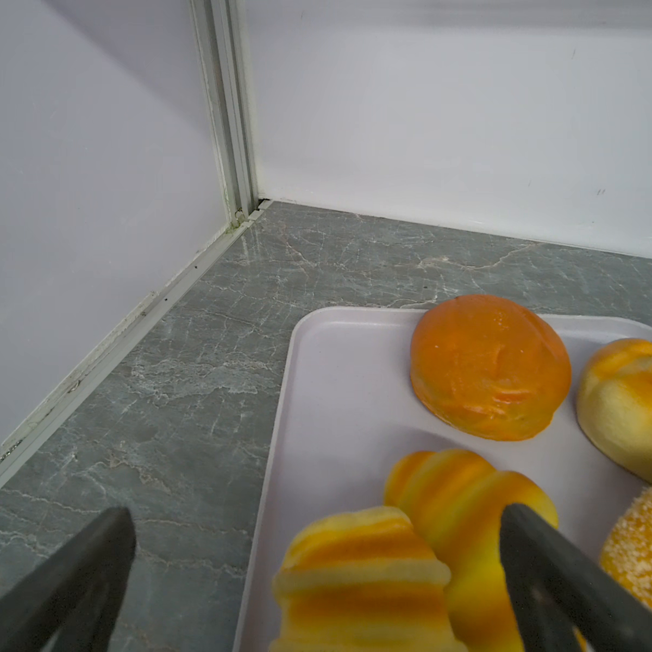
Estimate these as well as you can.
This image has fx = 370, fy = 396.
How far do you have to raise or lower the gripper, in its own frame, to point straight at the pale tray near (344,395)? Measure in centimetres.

Move 6.3 centimeters down.

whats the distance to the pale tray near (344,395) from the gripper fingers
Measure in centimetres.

Looks like 15.2 centimeters.

